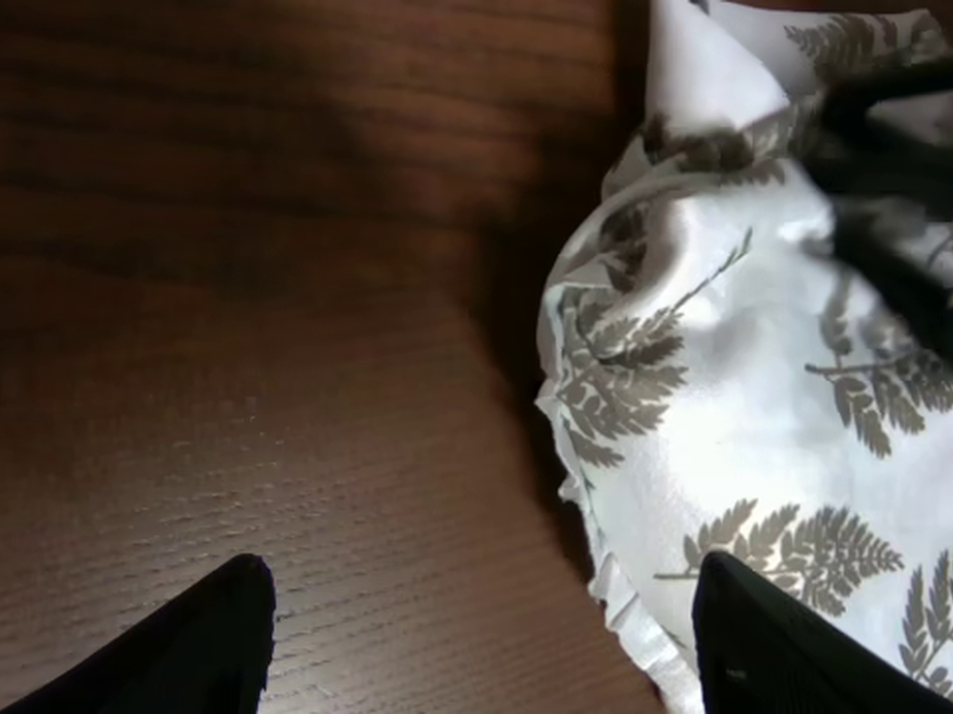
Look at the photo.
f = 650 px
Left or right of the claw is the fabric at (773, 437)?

right

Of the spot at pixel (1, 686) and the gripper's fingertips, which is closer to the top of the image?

the gripper's fingertips

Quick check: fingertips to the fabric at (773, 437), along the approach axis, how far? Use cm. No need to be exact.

approx. 7 centimetres

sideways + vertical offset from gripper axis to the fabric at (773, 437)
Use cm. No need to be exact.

right by 8 centimetres / down by 2 centimetres

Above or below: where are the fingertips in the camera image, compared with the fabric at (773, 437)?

below

